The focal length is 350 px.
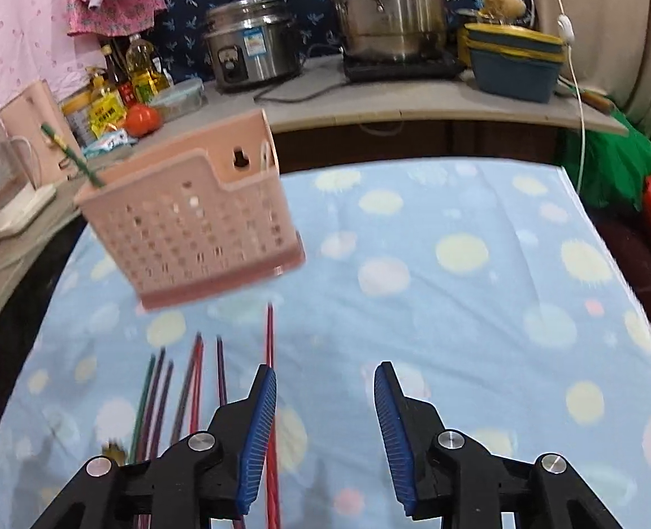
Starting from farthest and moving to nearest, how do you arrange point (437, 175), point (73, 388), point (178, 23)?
1. point (178, 23)
2. point (437, 175)
3. point (73, 388)

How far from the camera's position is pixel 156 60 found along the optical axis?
83.6 centimetres

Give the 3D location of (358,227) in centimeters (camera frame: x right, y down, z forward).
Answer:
(3.5, -4.0, 37.2)

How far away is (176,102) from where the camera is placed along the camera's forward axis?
758mm

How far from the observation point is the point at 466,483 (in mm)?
58

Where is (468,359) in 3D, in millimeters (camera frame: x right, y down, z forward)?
(106, 69, 237)

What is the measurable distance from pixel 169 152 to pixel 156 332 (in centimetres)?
17.6

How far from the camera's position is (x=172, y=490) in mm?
56

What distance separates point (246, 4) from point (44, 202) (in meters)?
0.652

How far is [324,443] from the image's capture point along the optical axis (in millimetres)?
212

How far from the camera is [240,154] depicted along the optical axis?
1.043ft

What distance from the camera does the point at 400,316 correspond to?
0.278 metres

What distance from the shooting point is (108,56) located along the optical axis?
2.617 ft

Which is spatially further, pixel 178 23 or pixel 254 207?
pixel 178 23

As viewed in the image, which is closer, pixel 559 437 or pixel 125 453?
pixel 559 437

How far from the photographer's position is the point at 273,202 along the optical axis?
0.982 feet

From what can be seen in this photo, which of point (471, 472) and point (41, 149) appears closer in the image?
point (471, 472)

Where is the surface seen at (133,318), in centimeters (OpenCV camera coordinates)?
(-20.7, 5.5, 33.5)

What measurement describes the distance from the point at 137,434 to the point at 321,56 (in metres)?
1.182

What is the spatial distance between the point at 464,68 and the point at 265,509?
0.848 m

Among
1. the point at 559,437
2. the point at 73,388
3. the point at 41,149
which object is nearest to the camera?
the point at 559,437

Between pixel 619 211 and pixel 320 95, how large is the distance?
0.789 m

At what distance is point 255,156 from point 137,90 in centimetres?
84.7
